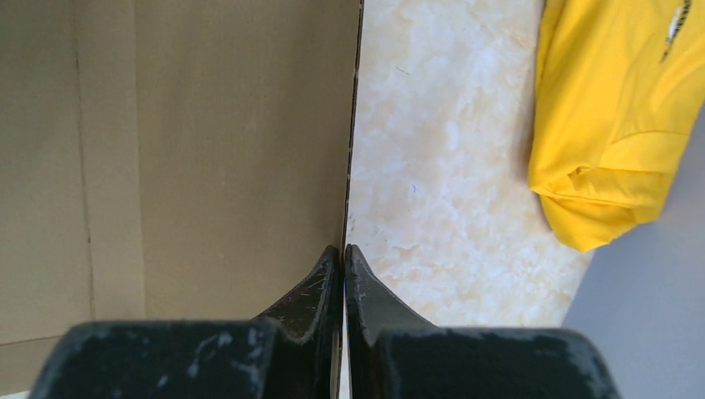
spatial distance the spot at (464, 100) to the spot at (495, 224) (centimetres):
13.0
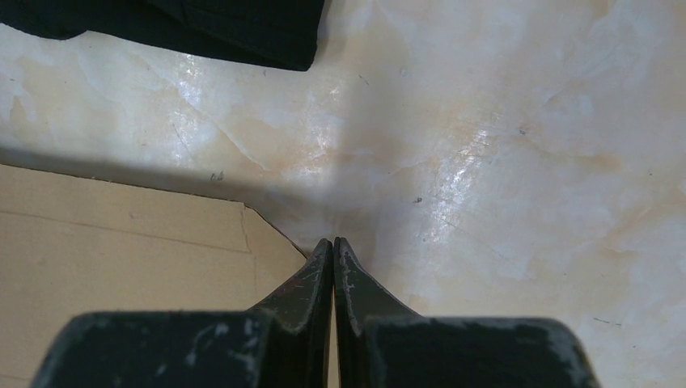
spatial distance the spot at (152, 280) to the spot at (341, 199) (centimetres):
10.9
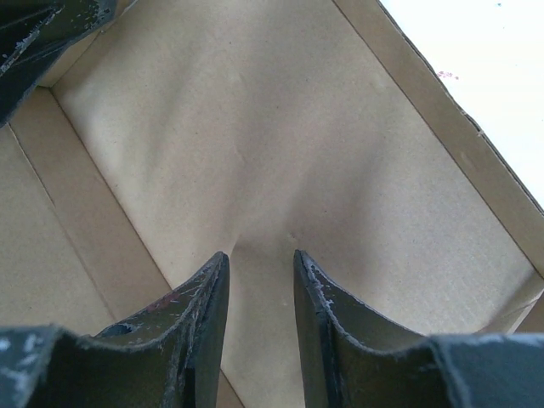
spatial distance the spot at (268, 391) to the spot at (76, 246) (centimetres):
11.5
